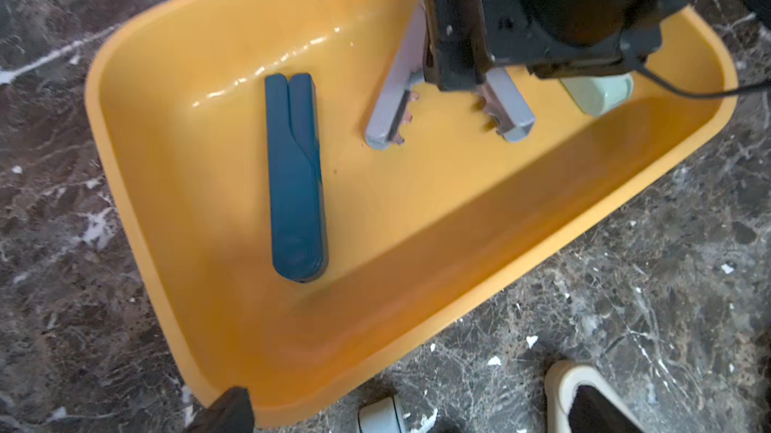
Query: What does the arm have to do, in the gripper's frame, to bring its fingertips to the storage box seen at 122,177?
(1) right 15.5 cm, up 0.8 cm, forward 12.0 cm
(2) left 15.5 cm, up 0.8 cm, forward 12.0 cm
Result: 2
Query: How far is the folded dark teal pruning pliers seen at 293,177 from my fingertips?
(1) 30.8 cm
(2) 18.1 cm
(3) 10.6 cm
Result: 2
